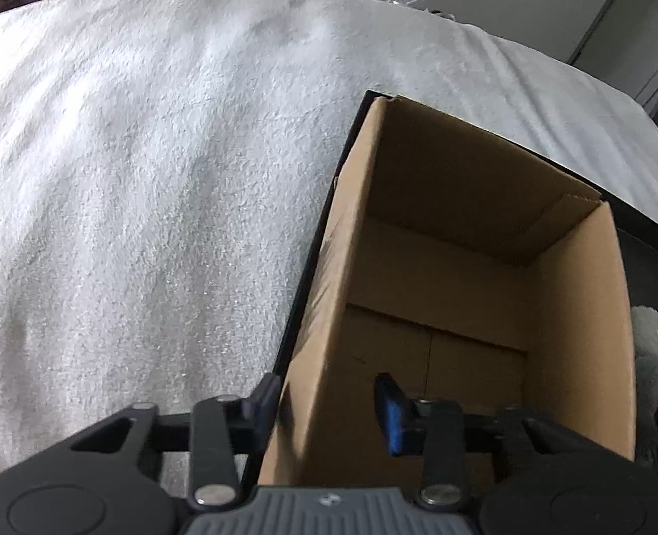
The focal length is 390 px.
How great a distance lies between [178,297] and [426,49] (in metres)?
0.407

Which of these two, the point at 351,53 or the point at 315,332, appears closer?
the point at 315,332

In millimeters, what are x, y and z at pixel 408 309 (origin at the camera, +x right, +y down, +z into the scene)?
(44, 23, 213)

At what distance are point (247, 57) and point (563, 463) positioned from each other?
0.405 meters

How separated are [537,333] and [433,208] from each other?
0.104m

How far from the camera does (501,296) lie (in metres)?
0.231

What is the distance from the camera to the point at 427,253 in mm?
233

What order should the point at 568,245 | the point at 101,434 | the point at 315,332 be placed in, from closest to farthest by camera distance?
the point at 101,434, the point at 315,332, the point at 568,245

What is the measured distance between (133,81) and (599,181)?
50.3 centimetres

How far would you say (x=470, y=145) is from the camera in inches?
7.04

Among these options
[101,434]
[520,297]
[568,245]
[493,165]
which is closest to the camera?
[101,434]

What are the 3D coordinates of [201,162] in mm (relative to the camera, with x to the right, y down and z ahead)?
(-92, -77, 263)

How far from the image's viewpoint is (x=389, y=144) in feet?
0.620

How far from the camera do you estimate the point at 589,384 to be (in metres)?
0.158

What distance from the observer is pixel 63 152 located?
25.7 centimetres

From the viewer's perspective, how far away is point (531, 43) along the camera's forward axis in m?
1.230

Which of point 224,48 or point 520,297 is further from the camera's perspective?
point 224,48

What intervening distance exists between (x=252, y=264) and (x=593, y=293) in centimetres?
19.9

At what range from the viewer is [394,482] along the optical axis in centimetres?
16.6

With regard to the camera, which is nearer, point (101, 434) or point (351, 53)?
point (101, 434)

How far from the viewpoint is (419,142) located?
0.185 m

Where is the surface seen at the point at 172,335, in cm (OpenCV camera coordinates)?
(-8.7, 3.7, 19.9)

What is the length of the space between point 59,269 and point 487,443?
0.253 m
